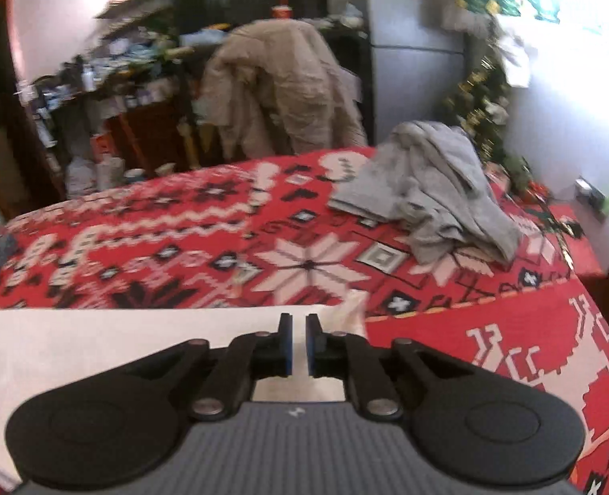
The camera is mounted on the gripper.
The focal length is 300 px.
Is it the case that the spot at (188,117) is closer to the camera than the crumpled grey garment at (436,193)?
A: Yes B: No
Answer: B
ok so the spot at (412,69) and the spot at (146,116), which one is further away from the camera in this shot
A: the spot at (412,69) B: the spot at (146,116)
Answer: B
The crumpled grey garment at (436,193) is how far from the spot at (188,117)?
A: 237 cm B: 149 cm C: 378 cm D: 603 cm
Answer: B
How far is the spot at (443,118) to the spot at (268,12)?
A: 185 cm B: 118 cm
Answer: B
What is the distance between the camera and the spot at (426,403)?
A: 3 cm B: 2 cm C: 6 cm D: 11 cm
Answer: C
hey which is further back, the spot at (443,118) or the spot at (310,106)
A: the spot at (443,118) B: the spot at (310,106)
Answer: A
I need the actual distance from the spot at (412,69) to the spot at (426,403), not the on-screen one.
A: 156 cm B: 108 cm
Answer: A
